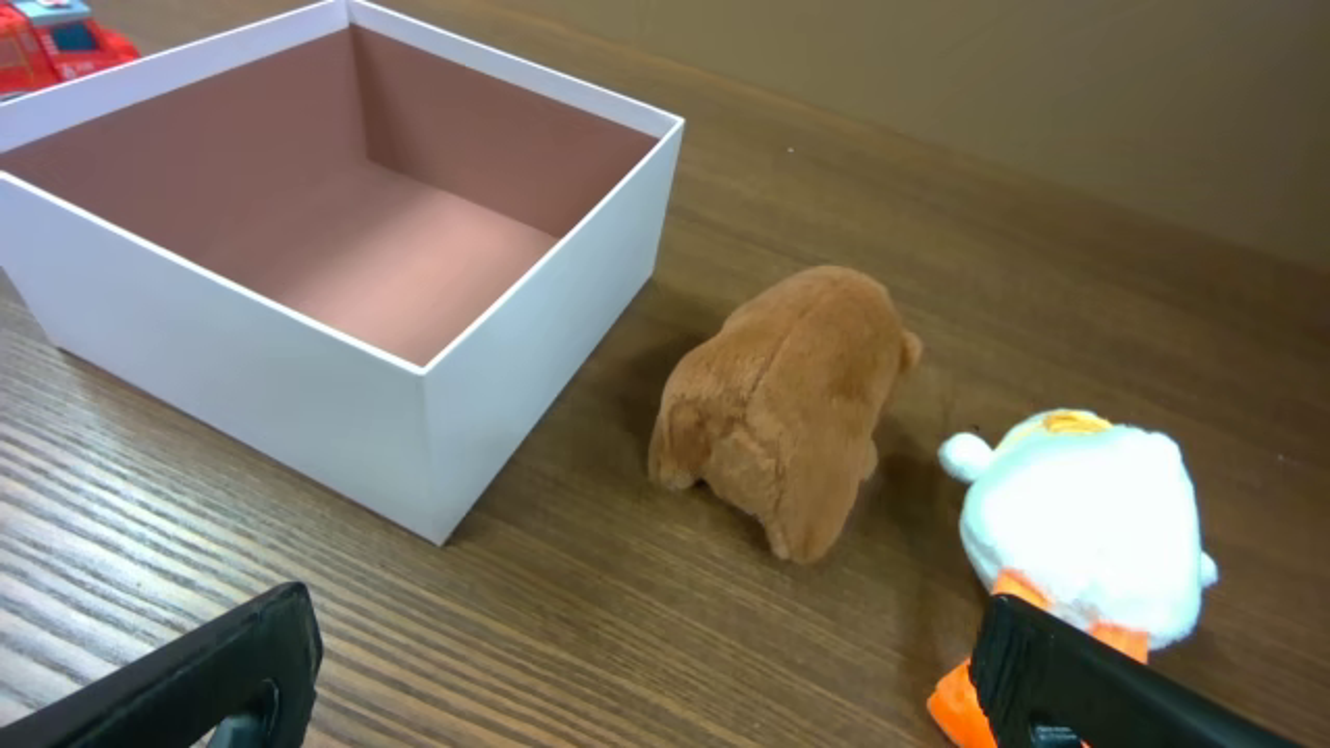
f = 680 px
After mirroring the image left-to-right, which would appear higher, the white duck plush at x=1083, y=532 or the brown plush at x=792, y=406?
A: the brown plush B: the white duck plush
A
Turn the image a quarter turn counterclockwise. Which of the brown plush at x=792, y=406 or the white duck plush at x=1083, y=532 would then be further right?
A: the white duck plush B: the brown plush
A
